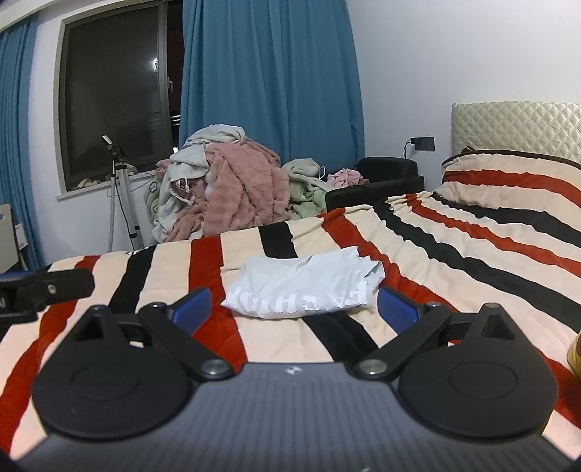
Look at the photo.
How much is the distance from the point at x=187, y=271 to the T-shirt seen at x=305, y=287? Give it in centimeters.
They're about 32 centimeters apart.
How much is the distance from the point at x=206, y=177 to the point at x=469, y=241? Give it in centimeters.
They're about 119 centimeters apart.
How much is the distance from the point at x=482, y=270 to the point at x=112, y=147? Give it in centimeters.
They're about 172 centimeters apart.
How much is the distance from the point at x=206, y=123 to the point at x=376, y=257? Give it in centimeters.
They're about 151 centimeters apart.
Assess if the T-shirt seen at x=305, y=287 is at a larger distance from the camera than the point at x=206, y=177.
No
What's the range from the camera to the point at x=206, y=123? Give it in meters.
About 1.66 meters from the camera.
